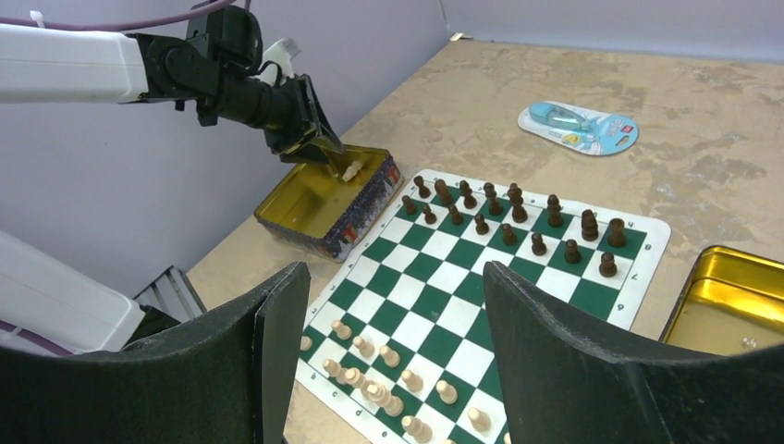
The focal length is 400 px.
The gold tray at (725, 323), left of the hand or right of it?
right
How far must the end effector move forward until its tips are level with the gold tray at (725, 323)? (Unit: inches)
2.5 inches
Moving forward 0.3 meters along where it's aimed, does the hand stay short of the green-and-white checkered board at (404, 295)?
no
